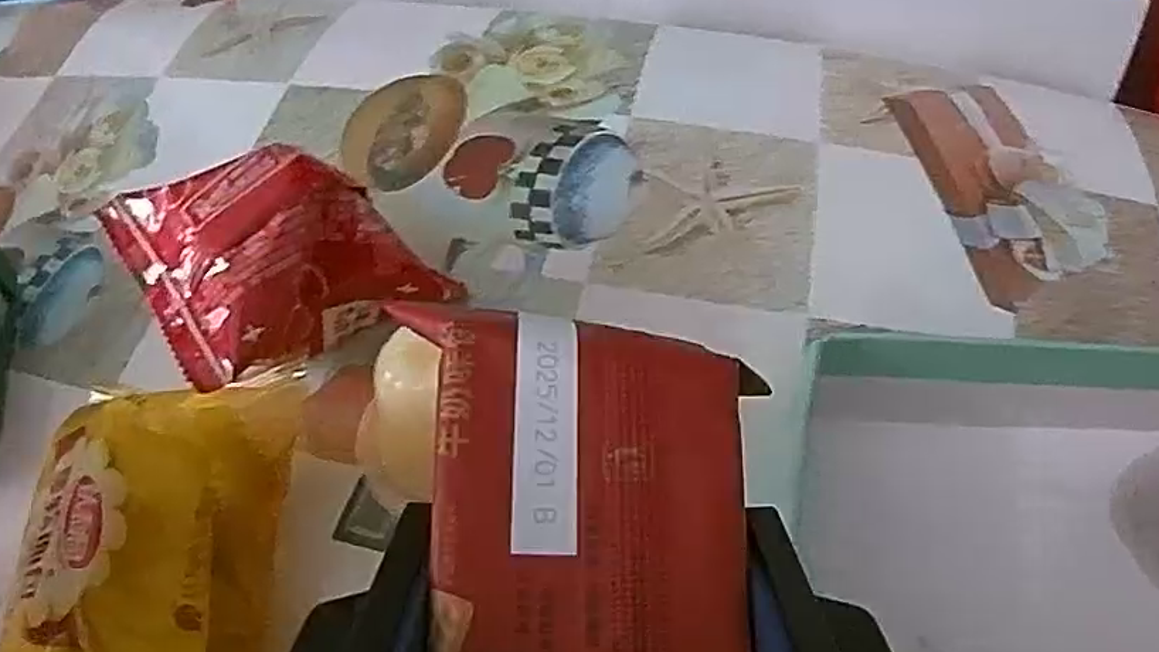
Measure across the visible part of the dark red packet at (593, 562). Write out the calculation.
True size ~ 3.8 cm
Edges: (433, 560), (746, 565)
Size in the image = sqrt((746 - 433)**2 + (565 - 560)**2) = 313 px
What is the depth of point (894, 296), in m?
0.23
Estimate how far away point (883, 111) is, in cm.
27.9
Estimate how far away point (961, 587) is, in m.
0.18
